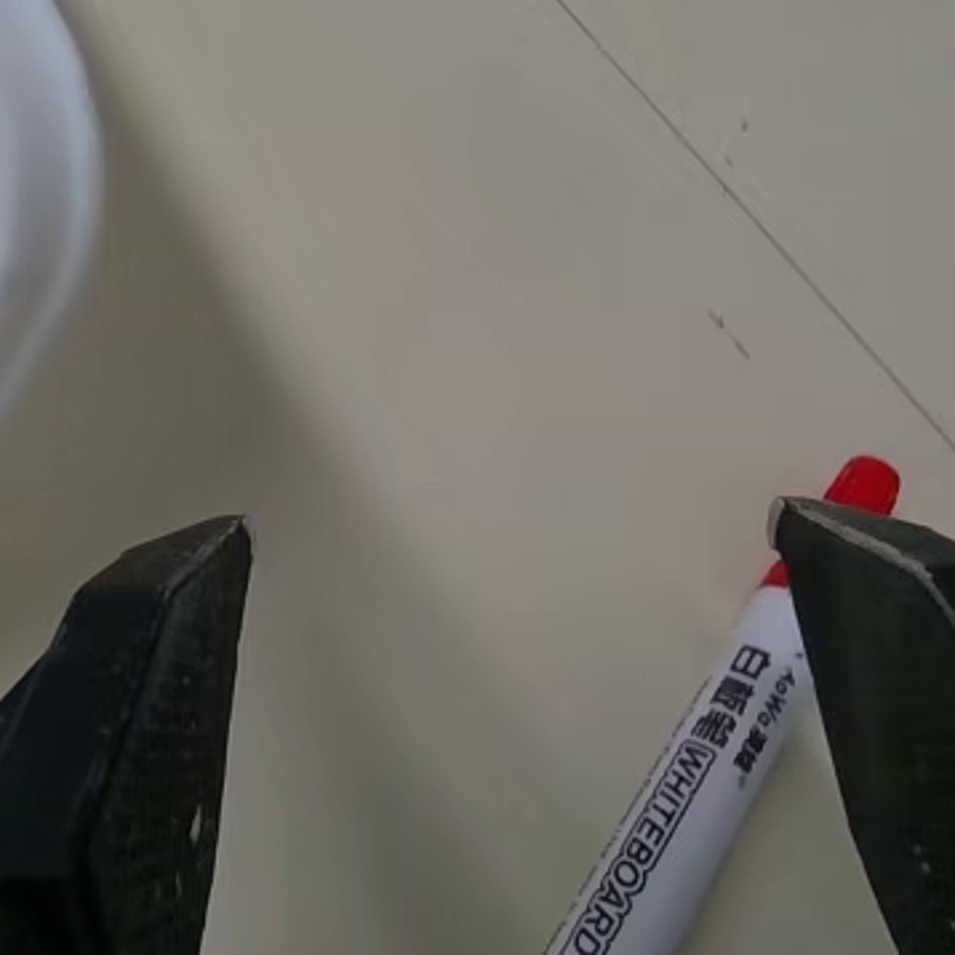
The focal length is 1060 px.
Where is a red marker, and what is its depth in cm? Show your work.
Location: (686, 822)
Opposite edges: (625, 817), (717, 871)
Apparent size = √((717 − 625)² + (871 − 817)²) = 107 px
True size ≈ 1.4 cm
Depth = focal length × true size / apparent size = 1060 × 1.4 / 107 = 13.9 cm
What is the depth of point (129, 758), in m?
0.066
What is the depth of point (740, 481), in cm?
18.6
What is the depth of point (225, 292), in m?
0.186
